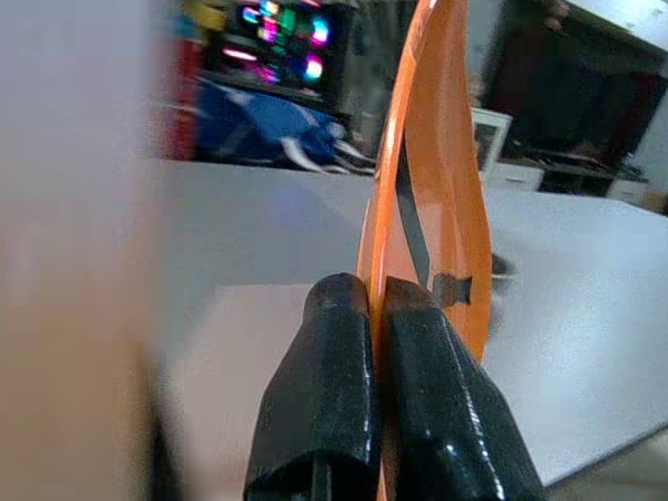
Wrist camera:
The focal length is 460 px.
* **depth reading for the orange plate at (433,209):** 171 mm
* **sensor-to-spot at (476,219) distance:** 209 mm
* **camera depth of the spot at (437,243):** 178 mm
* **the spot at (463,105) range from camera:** 173 mm
